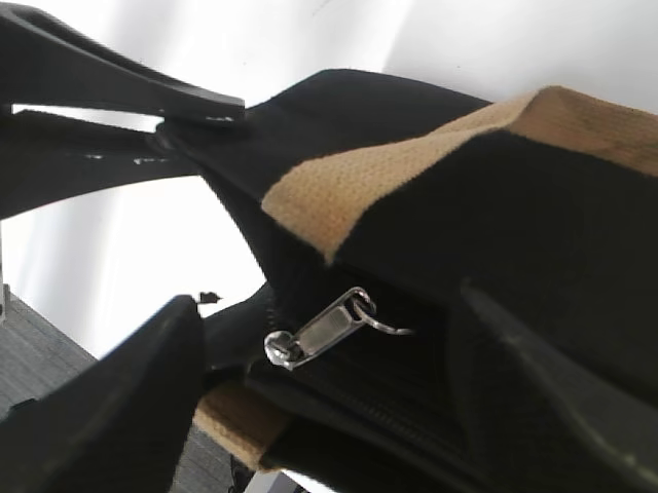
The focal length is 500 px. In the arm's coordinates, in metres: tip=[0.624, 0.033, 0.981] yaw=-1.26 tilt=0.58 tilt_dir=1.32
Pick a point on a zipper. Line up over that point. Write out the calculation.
Zipper: pixel (353, 312)
Where the gripper would land: (347, 320)
Error right in the image ≈ 0.001 m
Error up in the image ≈ 0.002 m
Image right, in the arm's axes = (cos(yaw), sin(yaw)) = (cos(-1.26), sin(-1.26)) = (0.306, -0.952)
Image up, in the arm's axes = (-sin(yaw), cos(yaw)) = (0.952, 0.306)
Move = error right · image right + error up · image up = 0.001 · (0.306, -0.952) + 0.002 · (0.952, 0.306) = (0.002, 0.000) m
Target = tip + move = (0.624, 0.033) + (0.002, 0.000) = (0.626, 0.033) m
Distance to move = √(0.002² + 0.000²) = 0.002 m
Lined up already (within 0.02 m)? 0.002 < 0.02, so yes
